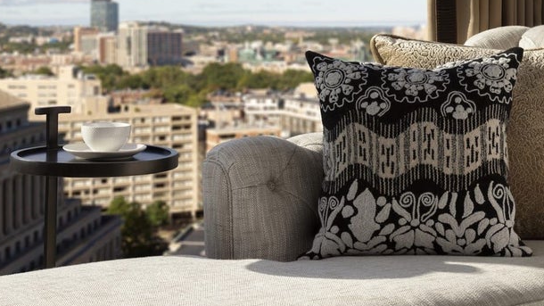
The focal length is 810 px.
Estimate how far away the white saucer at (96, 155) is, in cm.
198.9
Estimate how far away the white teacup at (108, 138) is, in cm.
196.5
